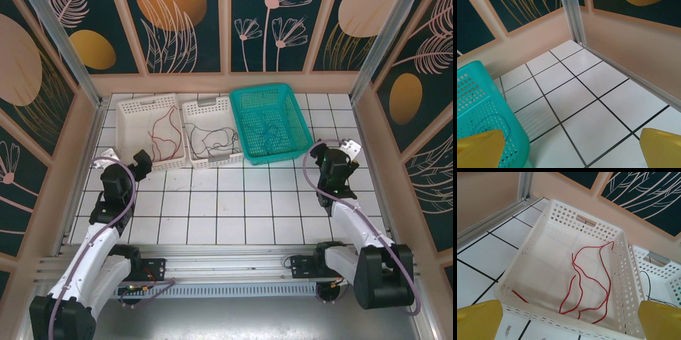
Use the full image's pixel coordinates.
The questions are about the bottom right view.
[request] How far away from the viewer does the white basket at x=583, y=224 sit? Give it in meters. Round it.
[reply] roughly 0.45 meters
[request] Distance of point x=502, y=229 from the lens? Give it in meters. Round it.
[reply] roughly 0.37 meters
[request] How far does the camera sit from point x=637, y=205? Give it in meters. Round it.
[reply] roughly 0.47 meters
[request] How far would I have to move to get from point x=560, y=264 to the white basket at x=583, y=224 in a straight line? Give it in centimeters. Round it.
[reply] roughly 16 centimeters
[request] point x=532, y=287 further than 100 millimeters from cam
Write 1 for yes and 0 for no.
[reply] 1
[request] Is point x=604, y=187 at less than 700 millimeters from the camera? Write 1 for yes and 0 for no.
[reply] 1
